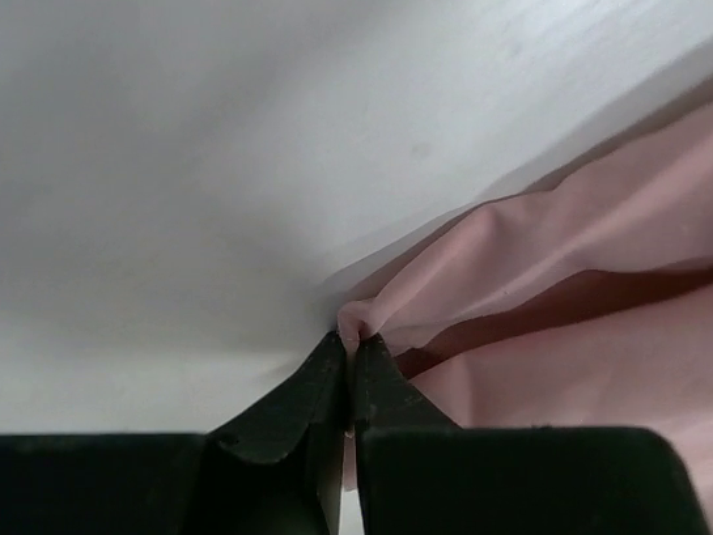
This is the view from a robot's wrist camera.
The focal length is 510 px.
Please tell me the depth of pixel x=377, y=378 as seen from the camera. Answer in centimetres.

10.2 centimetres.

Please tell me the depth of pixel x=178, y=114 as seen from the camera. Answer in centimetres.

9.3 centimetres.

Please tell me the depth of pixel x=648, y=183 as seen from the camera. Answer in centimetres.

10.8 centimetres.

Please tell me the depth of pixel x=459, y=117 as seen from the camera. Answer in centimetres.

9.6 centimetres.

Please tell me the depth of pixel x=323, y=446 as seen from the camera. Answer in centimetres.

8.4 centimetres.

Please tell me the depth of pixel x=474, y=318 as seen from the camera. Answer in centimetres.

13.8 centimetres.

